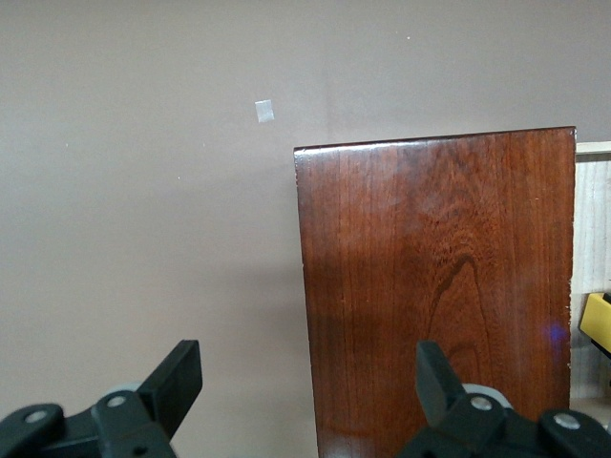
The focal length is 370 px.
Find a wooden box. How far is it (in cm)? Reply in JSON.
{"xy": [438, 285], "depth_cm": 35.4}
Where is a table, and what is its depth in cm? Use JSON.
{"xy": [144, 191], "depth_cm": 57.2}
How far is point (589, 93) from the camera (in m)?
0.511
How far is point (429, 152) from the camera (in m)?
0.337
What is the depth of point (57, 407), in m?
0.107
